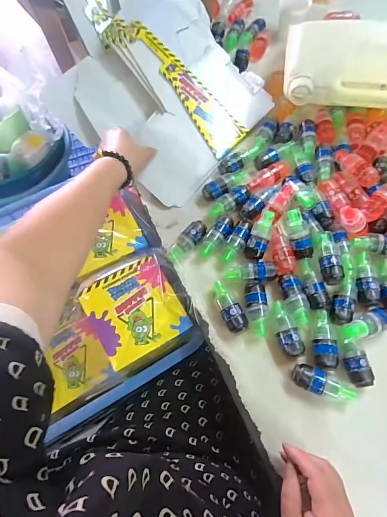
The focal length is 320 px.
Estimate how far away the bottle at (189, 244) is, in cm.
49.5
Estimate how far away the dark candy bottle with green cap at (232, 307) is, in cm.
45.3
